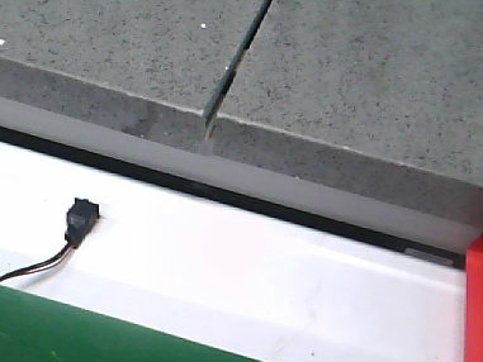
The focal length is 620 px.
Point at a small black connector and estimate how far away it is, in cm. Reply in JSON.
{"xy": [84, 214], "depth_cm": 48.9}
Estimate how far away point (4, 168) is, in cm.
52.7
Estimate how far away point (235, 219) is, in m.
0.516
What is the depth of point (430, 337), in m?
0.459
